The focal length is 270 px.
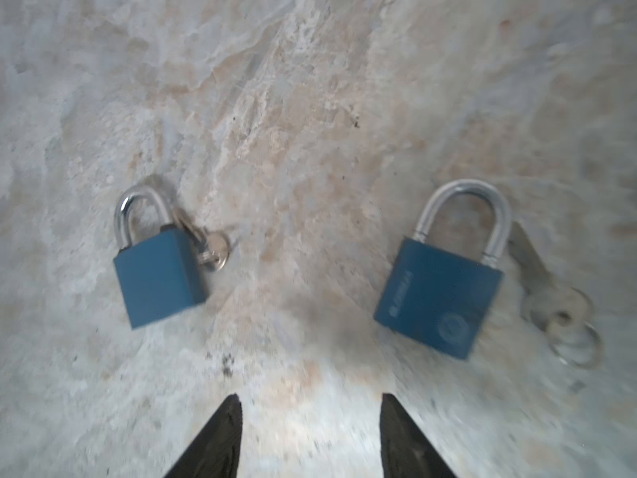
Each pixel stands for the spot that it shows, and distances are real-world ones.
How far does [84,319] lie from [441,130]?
8.97 inches

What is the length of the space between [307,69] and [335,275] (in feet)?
0.31

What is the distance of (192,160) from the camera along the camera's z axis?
14.8 cm

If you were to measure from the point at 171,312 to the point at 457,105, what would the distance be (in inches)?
6.19

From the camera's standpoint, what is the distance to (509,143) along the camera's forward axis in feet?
0.37

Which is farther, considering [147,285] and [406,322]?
[147,285]

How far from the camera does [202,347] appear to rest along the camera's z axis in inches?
5.59

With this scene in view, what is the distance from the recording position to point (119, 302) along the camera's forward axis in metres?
0.16

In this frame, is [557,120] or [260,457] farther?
[260,457]

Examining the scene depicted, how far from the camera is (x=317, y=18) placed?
13.4 centimetres

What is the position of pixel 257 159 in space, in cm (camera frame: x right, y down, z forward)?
(-3.2, -3.8, 13.8)

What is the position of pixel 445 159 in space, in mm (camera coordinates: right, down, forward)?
(53, -31, 118)

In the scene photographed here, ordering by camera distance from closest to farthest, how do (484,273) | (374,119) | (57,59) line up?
(484,273) < (374,119) < (57,59)

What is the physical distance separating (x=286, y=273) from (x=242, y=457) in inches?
3.77

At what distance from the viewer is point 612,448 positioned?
0.327 ft

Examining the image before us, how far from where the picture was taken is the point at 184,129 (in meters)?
0.15

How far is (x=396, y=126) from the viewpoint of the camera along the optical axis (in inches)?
4.84

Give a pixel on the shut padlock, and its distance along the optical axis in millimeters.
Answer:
(159, 277), 131 millimeters
